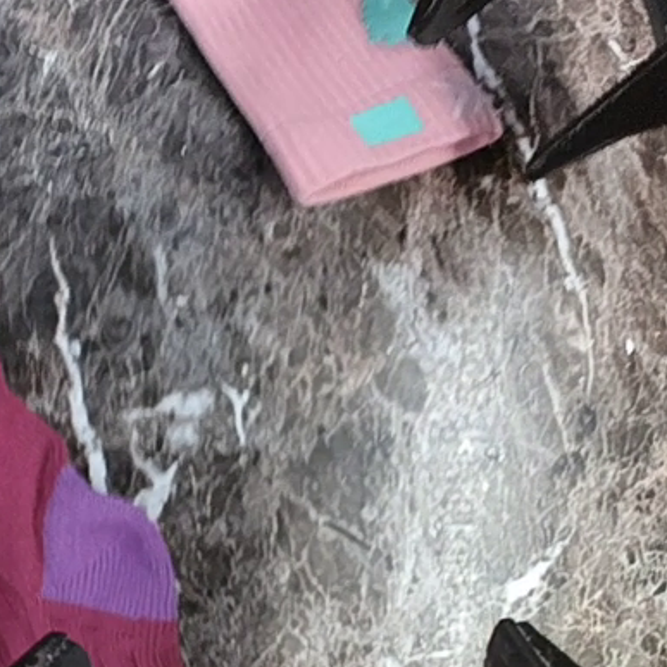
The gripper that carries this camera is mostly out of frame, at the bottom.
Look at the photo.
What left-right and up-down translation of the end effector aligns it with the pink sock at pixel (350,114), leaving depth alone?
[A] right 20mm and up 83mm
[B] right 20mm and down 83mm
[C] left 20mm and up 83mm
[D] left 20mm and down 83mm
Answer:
[A] right 20mm and up 83mm
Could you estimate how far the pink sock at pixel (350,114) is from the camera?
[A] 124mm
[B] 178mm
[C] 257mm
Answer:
[B] 178mm
